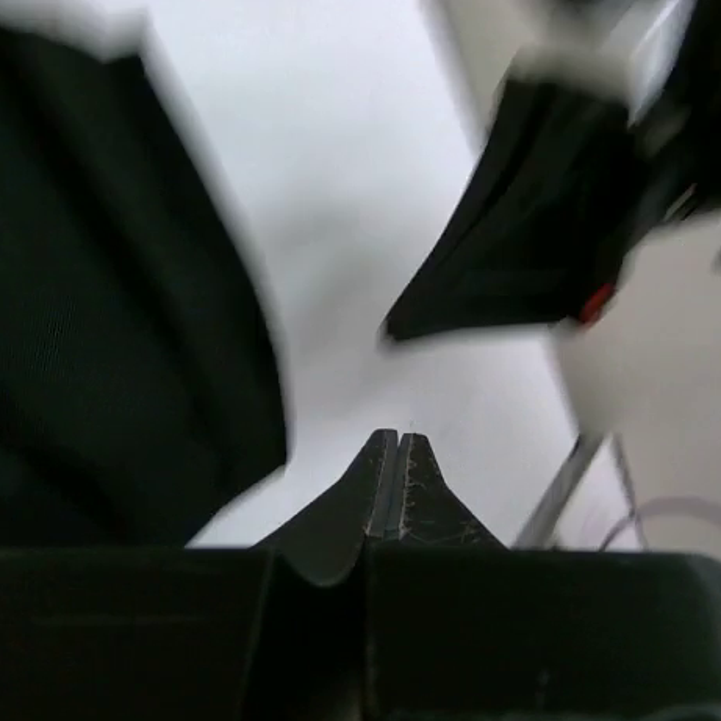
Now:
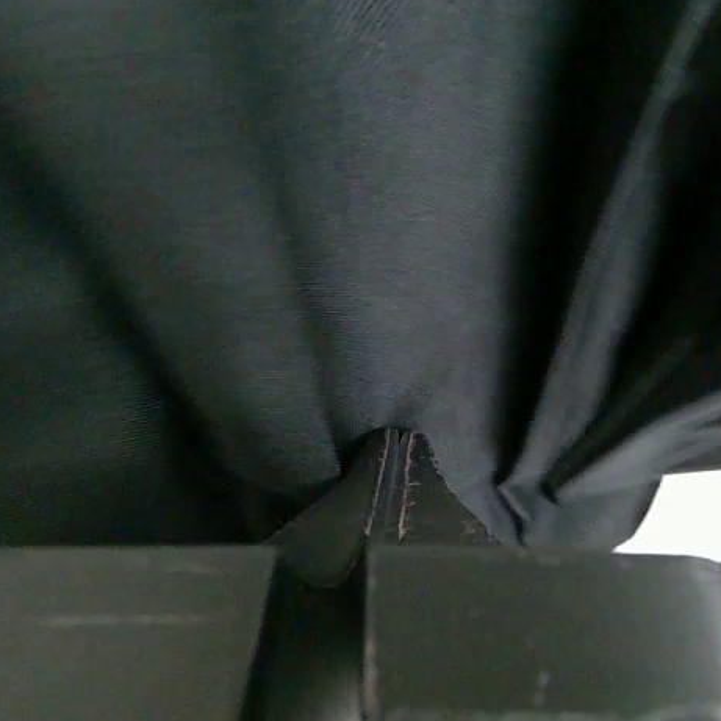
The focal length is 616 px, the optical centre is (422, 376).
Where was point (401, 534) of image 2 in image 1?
on the gripper
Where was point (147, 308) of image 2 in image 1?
out of view
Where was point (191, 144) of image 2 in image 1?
out of view
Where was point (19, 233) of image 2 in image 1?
out of view
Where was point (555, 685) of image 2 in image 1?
on the gripper
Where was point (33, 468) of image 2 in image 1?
out of view
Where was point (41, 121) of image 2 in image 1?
out of view
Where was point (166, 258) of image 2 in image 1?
out of view
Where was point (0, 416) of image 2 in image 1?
out of view
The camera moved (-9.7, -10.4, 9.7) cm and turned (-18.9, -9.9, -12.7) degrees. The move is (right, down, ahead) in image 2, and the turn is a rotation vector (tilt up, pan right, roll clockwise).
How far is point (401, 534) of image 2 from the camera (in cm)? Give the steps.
Same point in image 1: it moves with the camera, so can't triangulate
Estimated depth ≈ 8.5 cm
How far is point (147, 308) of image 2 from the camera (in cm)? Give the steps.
Same point in image 1: out of view, so can't triangulate
Estimated depth ≈ 10.6 cm
